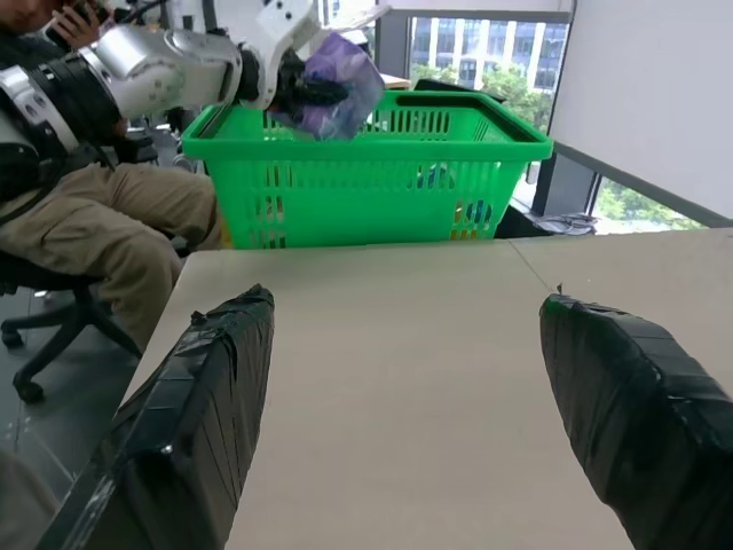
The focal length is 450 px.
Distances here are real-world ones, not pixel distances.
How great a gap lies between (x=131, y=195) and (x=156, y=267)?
188 millimetres

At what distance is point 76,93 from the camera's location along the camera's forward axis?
12.28 inches

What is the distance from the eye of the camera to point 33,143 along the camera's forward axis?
1.010ft

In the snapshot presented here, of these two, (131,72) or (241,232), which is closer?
(131,72)

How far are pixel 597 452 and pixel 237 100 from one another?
41.4 cm

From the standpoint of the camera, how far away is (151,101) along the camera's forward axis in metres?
0.34

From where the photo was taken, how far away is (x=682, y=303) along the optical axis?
445 mm

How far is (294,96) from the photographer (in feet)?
1.43

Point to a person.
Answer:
(80, 218)

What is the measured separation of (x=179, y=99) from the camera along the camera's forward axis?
0.35 meters

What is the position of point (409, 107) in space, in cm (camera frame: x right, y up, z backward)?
(8.0, 27.3, -73.5)

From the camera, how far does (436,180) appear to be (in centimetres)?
50.2

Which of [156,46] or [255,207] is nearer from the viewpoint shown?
[156,46]

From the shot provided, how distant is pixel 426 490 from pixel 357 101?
38.0 centimetres

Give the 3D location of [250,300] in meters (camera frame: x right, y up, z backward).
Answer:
(-0.023, -0.005, -0.093)

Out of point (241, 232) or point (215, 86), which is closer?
point (215, 86)

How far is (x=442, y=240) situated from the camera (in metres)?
0.56

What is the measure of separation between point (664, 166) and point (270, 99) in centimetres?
78.7
